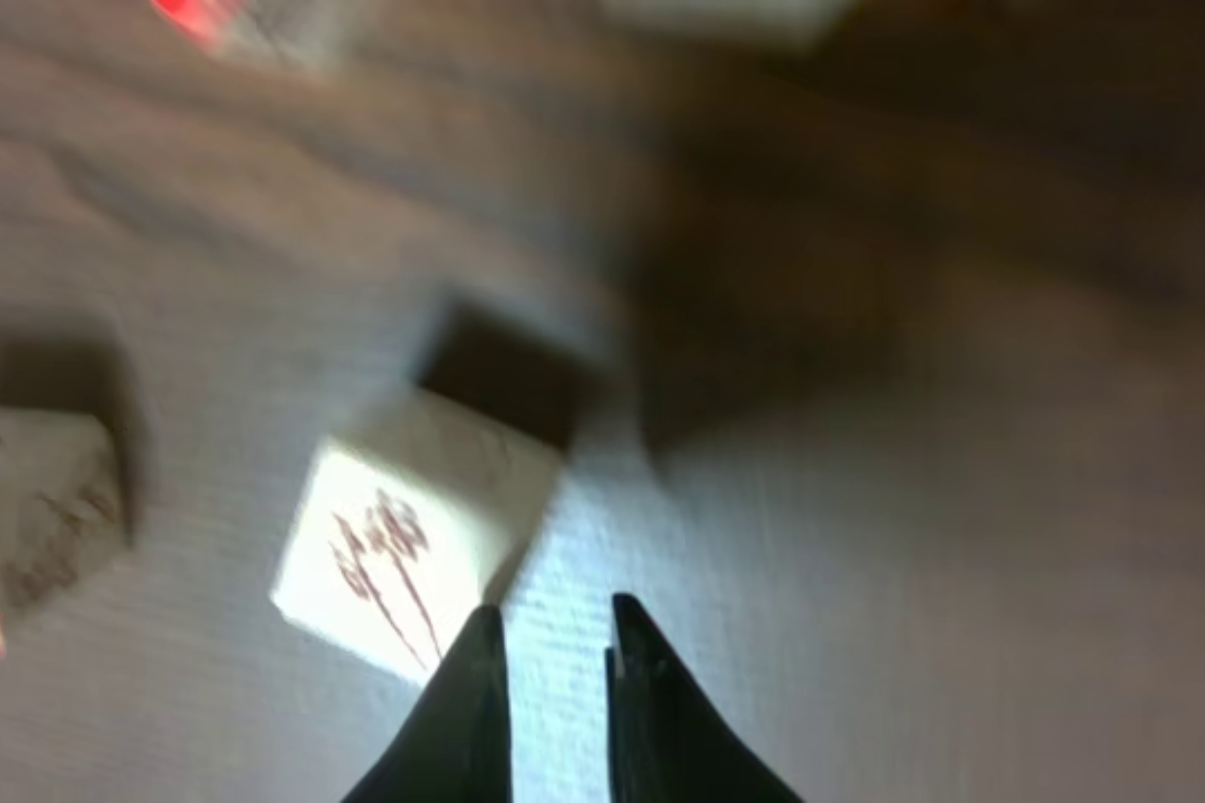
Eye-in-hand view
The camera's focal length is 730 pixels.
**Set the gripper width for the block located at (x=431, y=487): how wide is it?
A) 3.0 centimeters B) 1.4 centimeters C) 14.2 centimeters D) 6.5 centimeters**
A)

